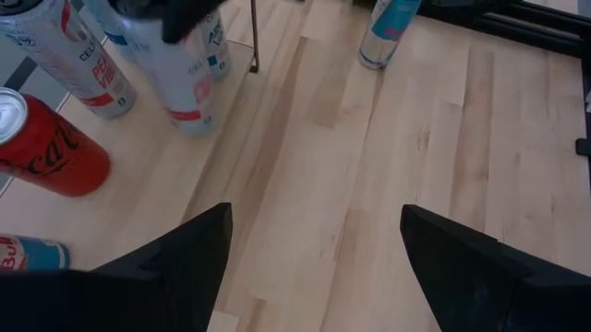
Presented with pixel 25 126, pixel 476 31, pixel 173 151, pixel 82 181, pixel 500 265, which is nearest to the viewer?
pixel 500 265

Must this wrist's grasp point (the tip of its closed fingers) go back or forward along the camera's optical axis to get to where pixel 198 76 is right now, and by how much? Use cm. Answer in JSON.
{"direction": "forward", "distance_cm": 16.1}

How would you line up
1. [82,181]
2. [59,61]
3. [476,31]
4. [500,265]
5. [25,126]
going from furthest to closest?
[476,31]
[82,181]
[59,61]
[25,126]
[500,265]

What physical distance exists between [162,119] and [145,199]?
102 mm

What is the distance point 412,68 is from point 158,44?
0.395 m

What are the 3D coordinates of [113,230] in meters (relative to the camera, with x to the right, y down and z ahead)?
(-0.200, 0.066, 0.322)

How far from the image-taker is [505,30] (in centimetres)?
50.5

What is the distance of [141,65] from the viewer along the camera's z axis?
245mm

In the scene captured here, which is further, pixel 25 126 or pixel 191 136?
pixel 191 136

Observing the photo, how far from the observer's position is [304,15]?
50.2 cm

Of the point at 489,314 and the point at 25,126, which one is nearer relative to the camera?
the point at 489,314

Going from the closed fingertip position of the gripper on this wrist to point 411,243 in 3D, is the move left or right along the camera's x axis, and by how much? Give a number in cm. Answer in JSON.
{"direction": "right", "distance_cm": 2.9}

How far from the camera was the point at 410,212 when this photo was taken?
10.4cm

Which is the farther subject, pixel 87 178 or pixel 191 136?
pixel 191 136

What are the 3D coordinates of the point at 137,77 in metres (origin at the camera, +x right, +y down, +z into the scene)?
(-0.209, -0.119, 0.387)

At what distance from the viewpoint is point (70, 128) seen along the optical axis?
10.82 inches

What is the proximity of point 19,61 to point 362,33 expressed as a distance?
1.683 meters

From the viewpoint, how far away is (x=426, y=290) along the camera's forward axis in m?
0.094

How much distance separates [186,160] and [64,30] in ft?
0.534

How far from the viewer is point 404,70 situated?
47.8cm

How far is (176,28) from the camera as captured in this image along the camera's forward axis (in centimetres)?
20.6

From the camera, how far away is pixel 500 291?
0.065 meters

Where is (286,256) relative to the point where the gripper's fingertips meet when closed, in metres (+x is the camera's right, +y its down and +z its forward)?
(-0.024, 0.090, 0.260)

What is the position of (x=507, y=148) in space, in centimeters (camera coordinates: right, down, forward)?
(31.4, -3.2, 44.4)

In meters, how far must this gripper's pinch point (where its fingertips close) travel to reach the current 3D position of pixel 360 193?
0.304

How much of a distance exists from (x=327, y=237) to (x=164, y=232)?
192 millimetres

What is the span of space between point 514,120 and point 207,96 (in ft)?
1.503
